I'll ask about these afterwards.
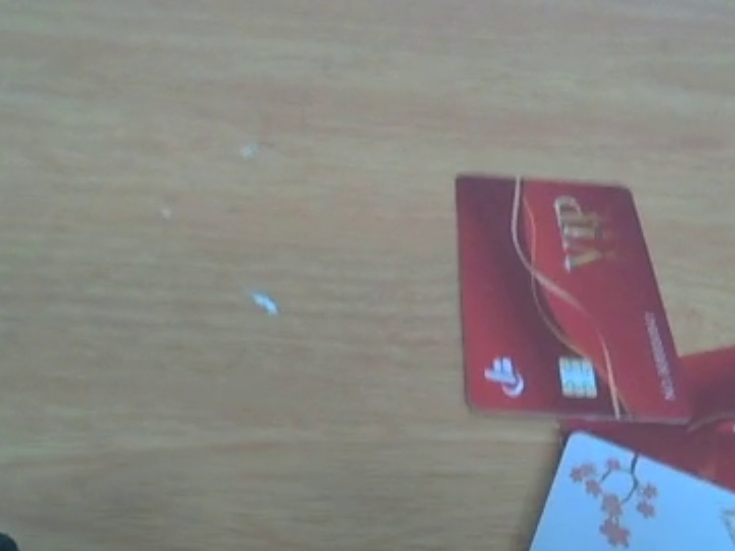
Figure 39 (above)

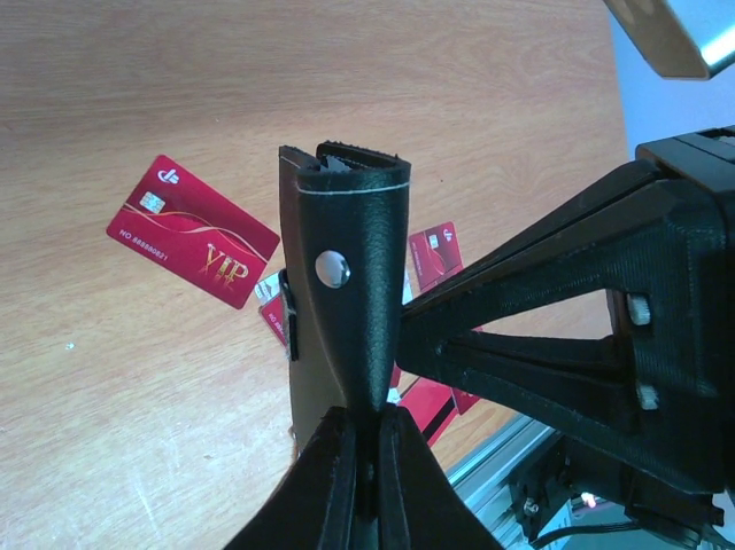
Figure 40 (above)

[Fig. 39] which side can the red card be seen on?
right
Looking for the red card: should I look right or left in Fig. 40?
left
